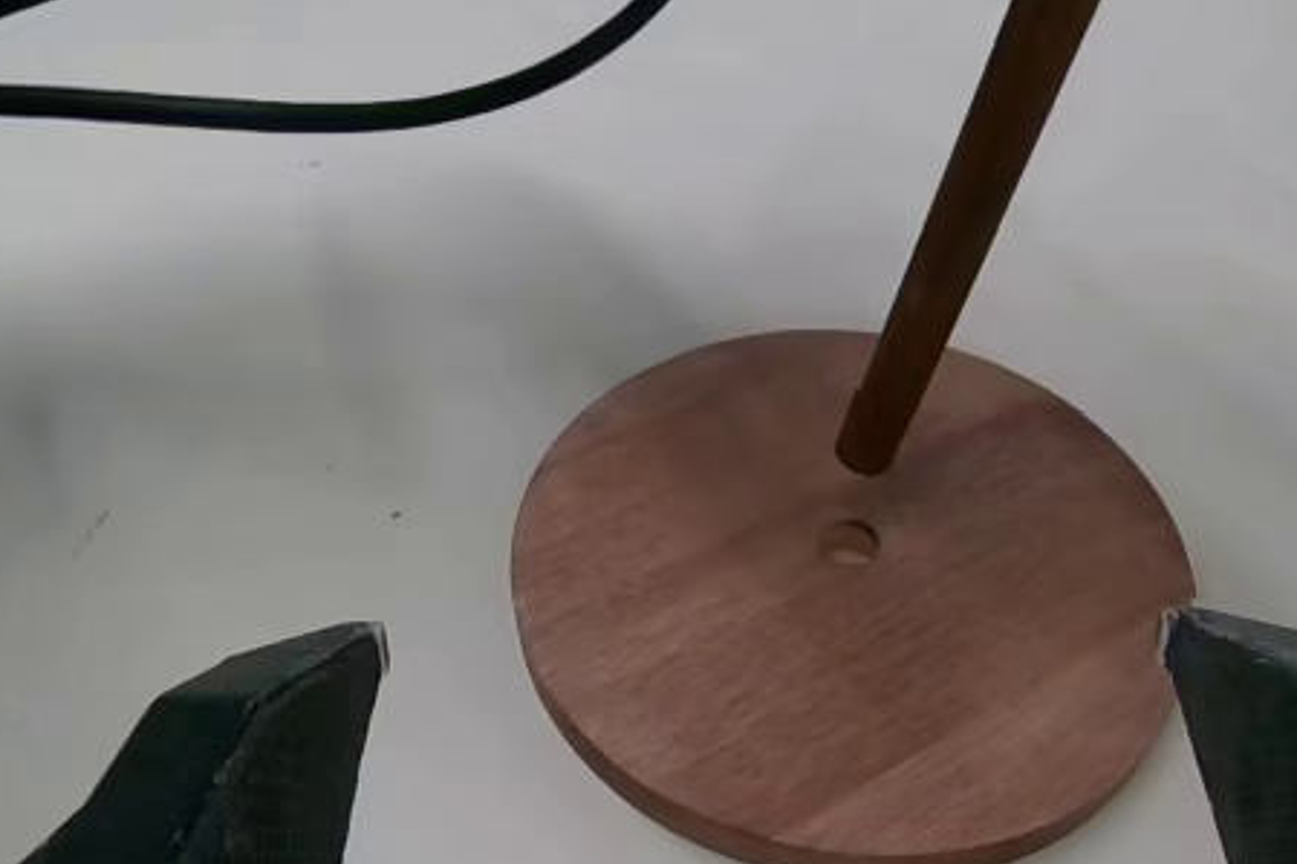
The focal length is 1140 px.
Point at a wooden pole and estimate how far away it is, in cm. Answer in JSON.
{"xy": [983, 189], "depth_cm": 18.1}
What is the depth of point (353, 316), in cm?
30.7
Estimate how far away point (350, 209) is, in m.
0.341
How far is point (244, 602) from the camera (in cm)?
24.4
